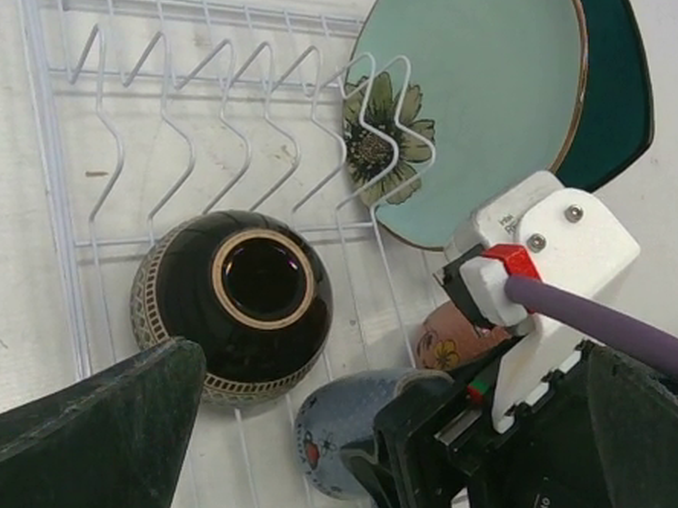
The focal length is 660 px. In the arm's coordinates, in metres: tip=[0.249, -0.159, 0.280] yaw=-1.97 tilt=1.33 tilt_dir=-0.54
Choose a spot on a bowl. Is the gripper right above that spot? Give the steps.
Bowl: at (231, 289)
Where the gripper would land: (163, 474)
Offset right in the picture: about 0.003 m
Offset up in the picture: about 0.080 m
Picture right, in the arm's axes = (cos(yaw), sin(yaw)) = (cos(-1.97), sin(-1.97)) = (-0.389, -0.921)
Picture up, in the arm's axes = (-sin(yaw), cos(yaw)) = (0.921, -0.389)
Move = offset right * picture right + offset up * picture up = 0.003 * (-0.389, -0.921) + 0.080 * (0.921, -0.389) = (0.073, -0.034) m
Goal = tip + move = (0.249, -0.159) + (0.073, -0.034) = (0.322, -0.193) m
Distance to move = sqrt(0.073^2 + (-0.034)^2) = 0.081 m
Lined up (within 0.02 m)? 0.081 >= 0.02, so no
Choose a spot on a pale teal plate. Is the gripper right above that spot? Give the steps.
Pale teal plate: at (478, 14)
Where the gripper would land: (163, 474)
Offset right in the picture: about 0.116 m
Offset up in the picture: about 0.264 m
Picture right, in the arm's axes = (cos(yaw), sin(yaw)) = (cos(-1.97), sin(-1.97)) = (-0.389, -0.921)
Picture up, in the arm's axes = (-sin(yaw), cos(yaw)) = (0.921, -0.389)
Move = offset right * picture right + offset up * picture up = 0.116 * (-0.389, -0.921) + 0.264 * (0.921, -0.389) = (0.198, -0.210) m
Goal = tip + move = (0.249, -0.159) + (0.198, -0.210) = (0.447, -0.369) m
Distance to move = sqrt(0.198^2 + (-0.210)^2) = 0.289 m
Lined up (within 0.02 m)? 0.289 >= 0.02, so no
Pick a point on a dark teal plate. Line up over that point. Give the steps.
Dark teal plate: at (614, 131)
Where the gripper would land: (163, 474)
Offset right in the picture: about 0.185 m
Offset up in the picture: about 0.183 m
Picture right, in the arm's axes = (cos(yaw), sin(yaw)) = (cos(-1.97), sin(-1.97)) = (-0.389, -0.921)
Picture up, in the arm's axes = (-sin(yaw), cos(yaw)) = (0.921, -0.389)
Move = offset right * picture right + offset up * picture up = 0.185 * (-0.389, -0.921) + 0.183 * (0.921, -0.389) = (0.097, -0.242) m
Goal = tip + move = (0.249, -0.159) + (0.097, -0.242) = (0.346, -0.401) m
Distance to move = sqrt(0.097^2 + (-0.242)^2) = 0.261 m
Already lined up (within 0.02 m)? 0.261 >= 0.02, so no
